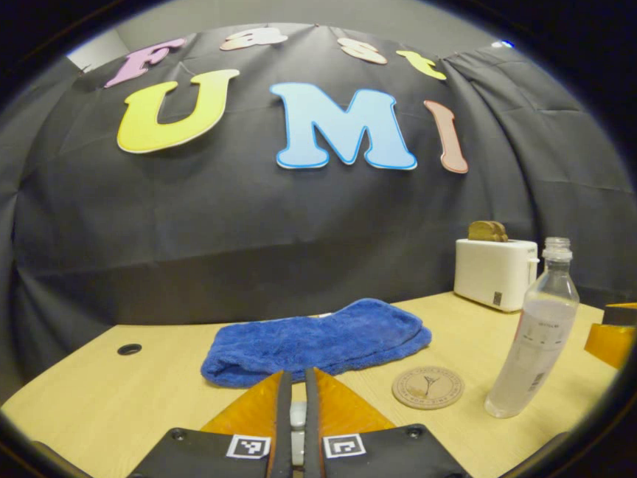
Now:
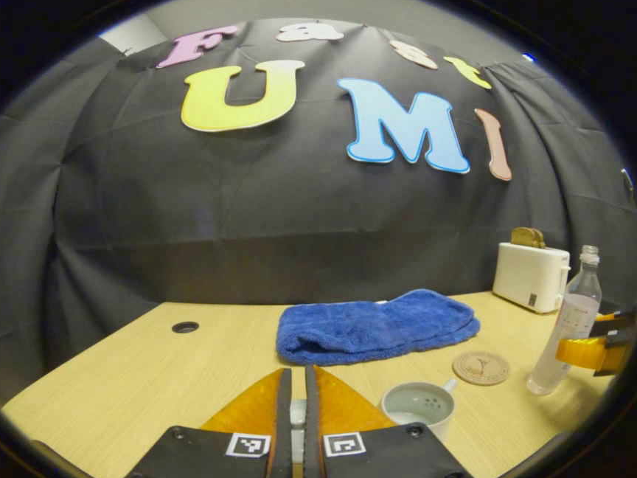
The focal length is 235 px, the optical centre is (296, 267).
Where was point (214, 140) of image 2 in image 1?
[146, 161]
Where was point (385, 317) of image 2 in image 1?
[318, 334]
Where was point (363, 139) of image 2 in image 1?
[293, 145]
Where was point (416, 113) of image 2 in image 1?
[355, 112]
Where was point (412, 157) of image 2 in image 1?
[349, 158]
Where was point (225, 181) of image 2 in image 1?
[157, 201]
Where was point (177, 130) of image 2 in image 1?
[113, 153]
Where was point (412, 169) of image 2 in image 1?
[351, 171]
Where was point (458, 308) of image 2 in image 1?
[404, 318]
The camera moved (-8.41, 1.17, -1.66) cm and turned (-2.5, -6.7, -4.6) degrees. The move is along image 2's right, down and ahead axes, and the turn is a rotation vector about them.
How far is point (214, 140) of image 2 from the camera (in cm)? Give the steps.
Match in image 1: (146, 161)
Lens distortion: too large to triangulate
Depth: about 47.3 cm
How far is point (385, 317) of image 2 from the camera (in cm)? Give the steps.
Match in image 1: (318, 334)
Lens distortion: too large to triangulate
Depth: about 38.1 cm
